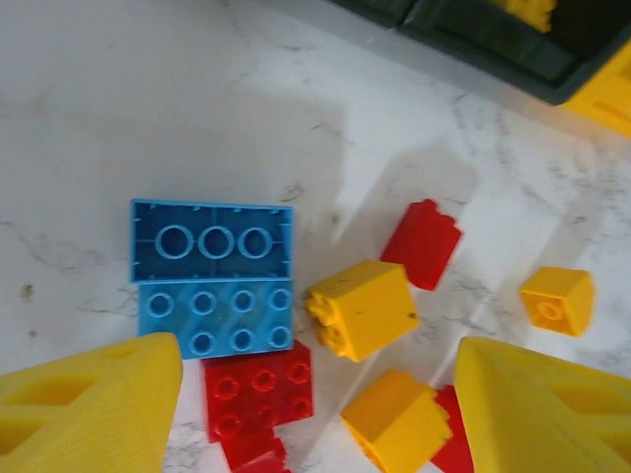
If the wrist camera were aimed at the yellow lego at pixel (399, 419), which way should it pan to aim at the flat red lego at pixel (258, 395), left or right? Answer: Left.
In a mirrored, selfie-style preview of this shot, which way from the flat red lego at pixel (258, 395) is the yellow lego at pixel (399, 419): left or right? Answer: Left.
